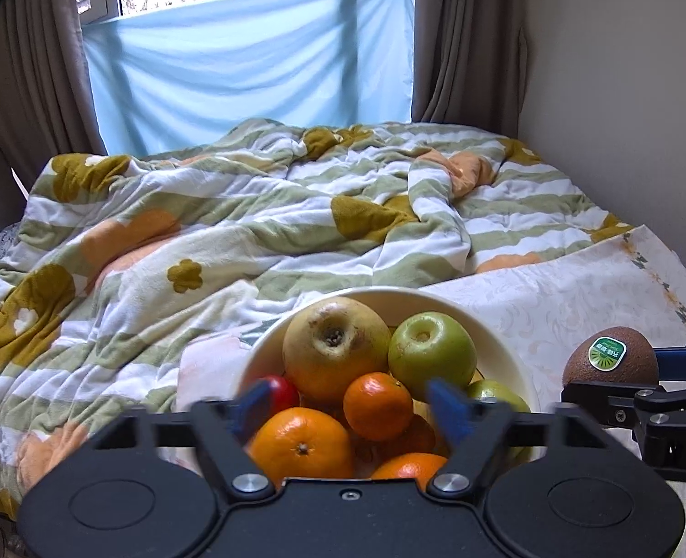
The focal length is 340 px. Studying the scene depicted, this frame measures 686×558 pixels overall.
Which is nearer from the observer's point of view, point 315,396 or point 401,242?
point 315,396

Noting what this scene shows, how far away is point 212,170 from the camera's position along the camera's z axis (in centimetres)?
73.7

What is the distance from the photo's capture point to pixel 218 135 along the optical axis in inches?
48.99

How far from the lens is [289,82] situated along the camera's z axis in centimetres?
118.4

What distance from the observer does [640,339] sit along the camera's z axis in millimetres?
117

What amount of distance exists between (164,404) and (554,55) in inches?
58.37

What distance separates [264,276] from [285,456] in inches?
18.33

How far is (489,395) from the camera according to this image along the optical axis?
0.168 m

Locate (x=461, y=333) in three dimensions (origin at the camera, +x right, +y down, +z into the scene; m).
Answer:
(0.067, 0.031, 0.184)

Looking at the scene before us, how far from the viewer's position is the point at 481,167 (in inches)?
33.06

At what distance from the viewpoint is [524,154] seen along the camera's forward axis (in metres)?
0.967

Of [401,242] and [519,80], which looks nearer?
[401,242]

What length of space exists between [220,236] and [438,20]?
1.127 m

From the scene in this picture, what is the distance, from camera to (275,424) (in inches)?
6.51

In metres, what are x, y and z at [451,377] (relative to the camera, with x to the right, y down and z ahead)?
(0.060, 0.053, 0.174)

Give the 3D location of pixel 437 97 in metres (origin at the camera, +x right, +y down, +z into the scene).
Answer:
(0.374, -0.740, 1.196)

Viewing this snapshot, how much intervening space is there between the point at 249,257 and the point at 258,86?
929mm

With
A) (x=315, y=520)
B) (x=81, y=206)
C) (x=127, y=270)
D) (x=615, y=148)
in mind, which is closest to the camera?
(x=315, y=520)

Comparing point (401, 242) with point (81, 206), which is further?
point (81, 206)

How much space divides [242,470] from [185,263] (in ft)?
1.872

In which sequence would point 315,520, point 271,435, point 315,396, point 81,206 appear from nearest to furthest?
1. point 315,520
2. point 271,435
3. point 315,396
4. point 81,206

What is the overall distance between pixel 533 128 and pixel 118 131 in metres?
1.674

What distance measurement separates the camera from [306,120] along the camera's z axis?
1.303m
